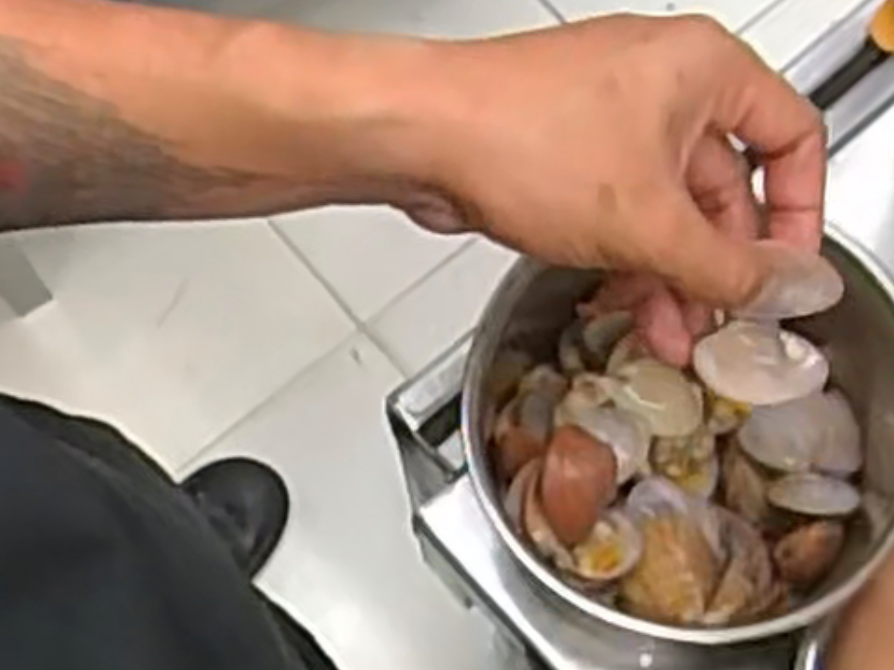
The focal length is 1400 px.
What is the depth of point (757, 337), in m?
0.415
